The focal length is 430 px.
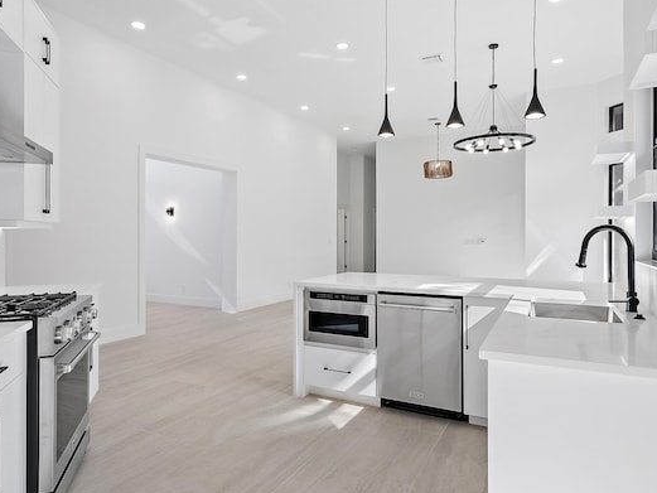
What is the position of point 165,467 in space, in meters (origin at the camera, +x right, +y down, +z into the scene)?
(-0.81, 1.10, 2.20)

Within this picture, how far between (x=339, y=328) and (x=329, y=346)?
0.14 metres

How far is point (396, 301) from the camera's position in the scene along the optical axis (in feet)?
9.10

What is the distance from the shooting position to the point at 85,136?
4508 millimetres

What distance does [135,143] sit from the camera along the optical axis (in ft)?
16.6

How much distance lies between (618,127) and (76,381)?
23.1 ft

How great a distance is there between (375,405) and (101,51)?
14.9 feet

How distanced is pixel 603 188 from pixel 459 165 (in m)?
3.49

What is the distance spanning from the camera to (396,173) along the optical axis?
972 centimetres

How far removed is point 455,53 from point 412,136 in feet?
14.2

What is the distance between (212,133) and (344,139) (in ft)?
13.7

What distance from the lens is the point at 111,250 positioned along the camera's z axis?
480cm

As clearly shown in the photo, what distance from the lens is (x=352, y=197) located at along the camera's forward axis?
11.4 m

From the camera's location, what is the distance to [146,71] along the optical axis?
205 inches

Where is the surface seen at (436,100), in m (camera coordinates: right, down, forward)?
(1.76, -2.37, 6.97)

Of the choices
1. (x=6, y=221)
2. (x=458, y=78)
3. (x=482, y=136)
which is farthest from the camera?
(x=458, y=78)

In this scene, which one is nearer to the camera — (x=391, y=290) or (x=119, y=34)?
(x=391, y=290)

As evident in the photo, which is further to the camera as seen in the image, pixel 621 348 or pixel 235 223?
pixel 235 223

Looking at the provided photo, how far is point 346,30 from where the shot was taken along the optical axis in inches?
182

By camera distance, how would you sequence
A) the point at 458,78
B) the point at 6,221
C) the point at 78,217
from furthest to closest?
the point at 458,78 > the point at 78,217 > the point at 6,221

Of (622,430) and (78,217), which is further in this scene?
(78,217)

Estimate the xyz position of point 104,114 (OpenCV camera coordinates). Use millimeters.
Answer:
(-2416, -1429, 4706)

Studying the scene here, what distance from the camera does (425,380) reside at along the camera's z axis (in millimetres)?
2717
